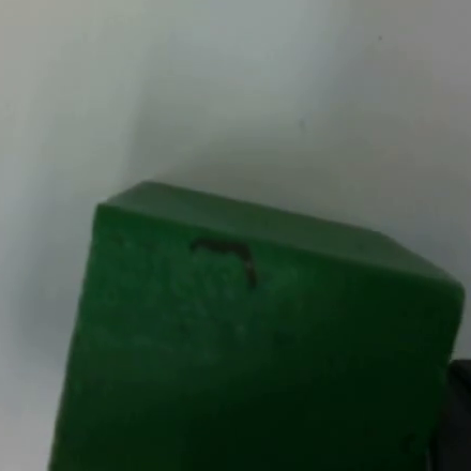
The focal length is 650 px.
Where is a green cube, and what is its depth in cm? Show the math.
Location: (257, 353)
Opposite edges: (77, 322), (443, 389)
Apparent span = √((443 - 77)² + (389 - 322)²) = 372 px
Actual span ≈ 5.2 cm
Depth = focal length × actual span / apparent span = 650 × 5.2 / 372 = 9.1 cm
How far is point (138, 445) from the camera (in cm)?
9.4
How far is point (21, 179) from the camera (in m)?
0.140
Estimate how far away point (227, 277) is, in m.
0.091
